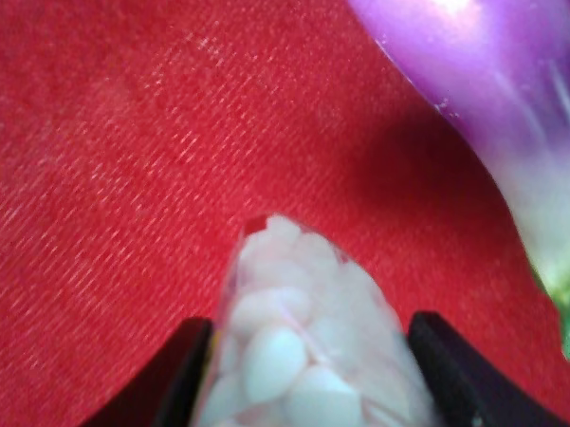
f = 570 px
What depth does the camera see the spot at pixel x=327, y=400 at (centimetres)? Tell me briefly.
Depth: 7.2 cm.
What depth does the camera see the spot at pixel x=198, y=395 at (centimetres)? Tell me briefly.
Depth: 10.4 cm.
What depth does the camera see the spot at pixel x=258, y=84 at (centimetres)? Tell me briefly.
Depth: 18.6 cm.
What depth does the camera see the spot at pixel x=334, y=160 at (centimetres)? Tell me briefly.
Depth: 19.2 cm.
What depth does the camera see the spot at pixel x=161, y=126 at (centimetres)? Tell me briefly.
Depth: 19.1 cm.
What depth does the camera see the spot at pixel x=500, y=331 at (centimetres)? Tell me briefly.
Depth: 20.6 cm.
